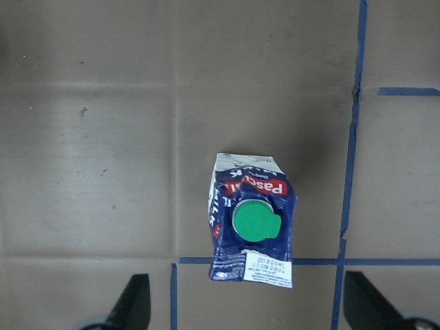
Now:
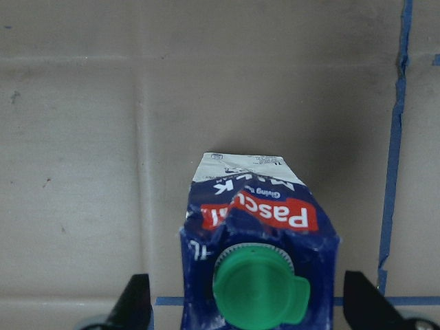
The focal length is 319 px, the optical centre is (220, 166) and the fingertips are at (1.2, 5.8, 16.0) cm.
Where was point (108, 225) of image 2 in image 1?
[146, 204]
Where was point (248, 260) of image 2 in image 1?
[251, 207]
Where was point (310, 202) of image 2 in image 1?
[284, 181]
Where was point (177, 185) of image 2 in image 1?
[197, 176]
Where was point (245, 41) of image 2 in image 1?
[248, 76]
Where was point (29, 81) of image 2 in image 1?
[94, 100]
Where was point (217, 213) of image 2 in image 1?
[234, 186]
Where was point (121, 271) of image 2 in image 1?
[154, 238]
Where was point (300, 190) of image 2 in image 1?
[279, 176]
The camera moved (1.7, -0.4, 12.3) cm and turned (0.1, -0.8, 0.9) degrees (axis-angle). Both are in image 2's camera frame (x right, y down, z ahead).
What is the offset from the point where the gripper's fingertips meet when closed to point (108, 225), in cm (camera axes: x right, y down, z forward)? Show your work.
In image 1: (146, 204)
Lens distortion: small
Without the rotation = (146, 204) rotated by (-0.1, 0.8, -0.9) degrees = (151, 206)
Disparity in x = 151 - 108 = 43 px
Pixels from centre = 151 - 220 = -69 px
Depth = (focal length * move right - pixels from centre * move ahead) / disparity = (319 * 1.7 - (-69) * 12.3) / 43 = (542.3 - (-848.7)) / 43 = 1391 / 43 = 32.3 cm
Right of the camera = (x - centre x) * depth / focal length = (108 - 220) * 32.3 / 319 = -11.3 cm
Down from the camera = (y - centre y) * depth / focal length = (225 - 166) * 32.3 / 319 = 6.0 cm
From the fingertips = (right, down, depth) - fingertips = (-11.3, 6.0, 32.3) - (1.2, 5.8, 16.0) = (-12.5, 0.2, 16.3) cm
If I closed now, would that point be between the fingertips? no
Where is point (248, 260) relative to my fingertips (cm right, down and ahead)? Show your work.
In image 1: (251, 207)
Lens distortion: small
Without the rotation = (251, 207) rotated by (-0.1, 0.8, -0.9) degrees = (256, 207)
Disparity in y = 207 - 260 = -53 px
Pixels from centre = 207 - 166 = 41 px
Depth = (focal length * move down - pixels from centre * move ahead) / disparity = (319 * (-0.4) - 41 * 12.3) / (-53) = (-127.6 - 504.3) / (-53) = -631.9 / (-53) = 11.9 cm
Right of the camera = (x - centre x) * depth / focal length = (248 - 220) * 11.9 / 319 = 1.0 cm
Down from the camera = (y - centre y) * depth / focal length = (260 - 166) * 11.9 / 319 = 3.5 cm
From the fingertips = (right, down, depth) - fingertips = (1.0, 3.5, 11.9) - (1.2, 5.8, 16.0) = (-0.2, -2.3, -4.1) cm
If I closed now, would that point be between the fingertips? no
